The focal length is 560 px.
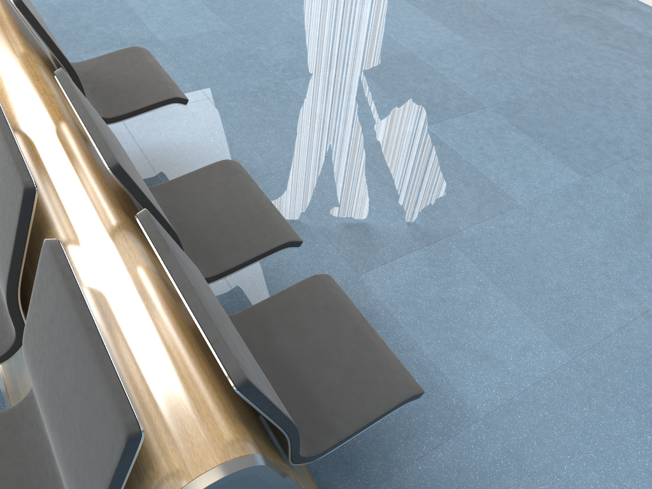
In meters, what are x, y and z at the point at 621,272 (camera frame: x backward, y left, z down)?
(-2.52, -1.32, 0.12)

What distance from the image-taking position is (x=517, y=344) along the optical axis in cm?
218

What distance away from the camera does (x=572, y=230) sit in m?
2.69

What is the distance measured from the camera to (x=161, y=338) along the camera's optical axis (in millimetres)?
1122

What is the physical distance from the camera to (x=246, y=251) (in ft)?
6.04

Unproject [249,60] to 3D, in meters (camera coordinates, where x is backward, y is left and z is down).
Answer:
(-3.51, 0.47, -1.15)

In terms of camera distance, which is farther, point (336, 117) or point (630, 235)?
point (630, 235)

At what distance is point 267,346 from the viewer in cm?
161

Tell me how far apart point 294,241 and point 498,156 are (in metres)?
1.62

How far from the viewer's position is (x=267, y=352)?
160 cm

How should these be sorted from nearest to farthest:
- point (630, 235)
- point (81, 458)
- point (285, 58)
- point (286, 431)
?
point (81, 458), point (286, 431), point (630, 235), point (285, 58)

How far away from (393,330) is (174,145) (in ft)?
4.83

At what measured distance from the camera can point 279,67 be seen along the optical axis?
3.49 m

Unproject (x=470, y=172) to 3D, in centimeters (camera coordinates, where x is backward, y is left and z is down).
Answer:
(-293, -75, -37)

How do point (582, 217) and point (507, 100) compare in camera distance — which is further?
point (507, 100)

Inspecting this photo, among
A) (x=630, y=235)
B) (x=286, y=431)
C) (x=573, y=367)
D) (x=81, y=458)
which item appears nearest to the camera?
(x=81, y=458)

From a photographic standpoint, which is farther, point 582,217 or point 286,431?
point 582,217

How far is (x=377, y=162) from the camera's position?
9.54 ft

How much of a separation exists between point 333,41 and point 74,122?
888 millimetres

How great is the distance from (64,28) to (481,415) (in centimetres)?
334

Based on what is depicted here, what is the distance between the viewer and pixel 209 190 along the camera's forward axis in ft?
6.64

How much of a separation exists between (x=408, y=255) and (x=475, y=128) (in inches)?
45.6

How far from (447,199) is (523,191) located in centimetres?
42
